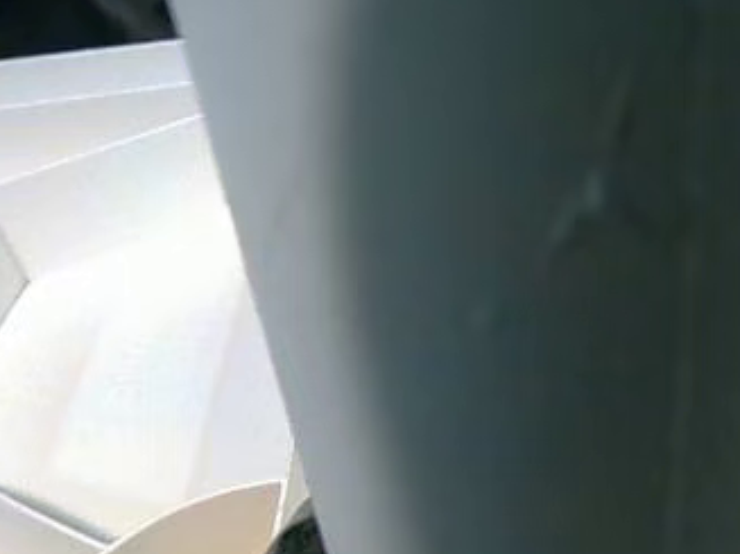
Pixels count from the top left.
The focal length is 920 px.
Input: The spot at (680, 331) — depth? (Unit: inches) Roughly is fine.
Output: 2
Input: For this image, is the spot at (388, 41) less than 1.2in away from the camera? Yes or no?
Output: No.
